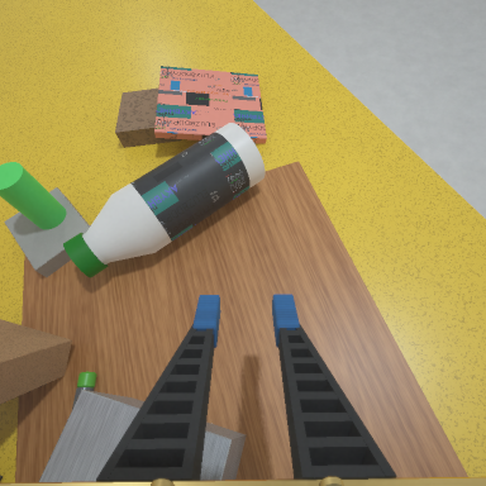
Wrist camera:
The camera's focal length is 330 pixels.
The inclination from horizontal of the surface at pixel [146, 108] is 0°.
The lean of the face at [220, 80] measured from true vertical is 76°.
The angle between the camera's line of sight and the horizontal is 60°.
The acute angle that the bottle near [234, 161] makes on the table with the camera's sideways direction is 37°.
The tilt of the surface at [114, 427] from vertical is 90°.
